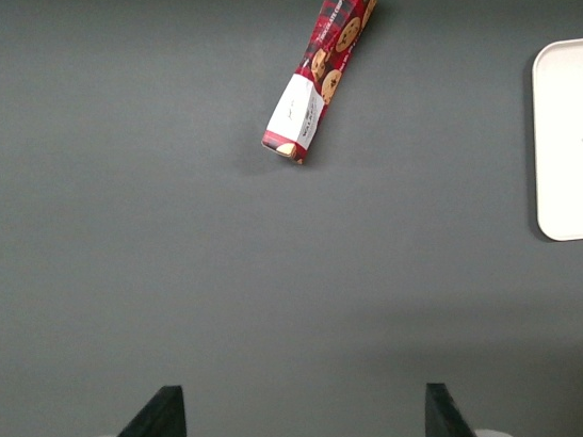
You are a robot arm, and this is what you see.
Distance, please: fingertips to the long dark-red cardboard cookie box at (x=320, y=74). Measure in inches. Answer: 16.9
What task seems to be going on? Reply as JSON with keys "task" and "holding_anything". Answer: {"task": "possibly reaching for something on the grey surface, such as the package or the white object", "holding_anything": false}
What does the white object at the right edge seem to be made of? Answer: Probably plastic
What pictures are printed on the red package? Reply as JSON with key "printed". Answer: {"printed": "cookies"}
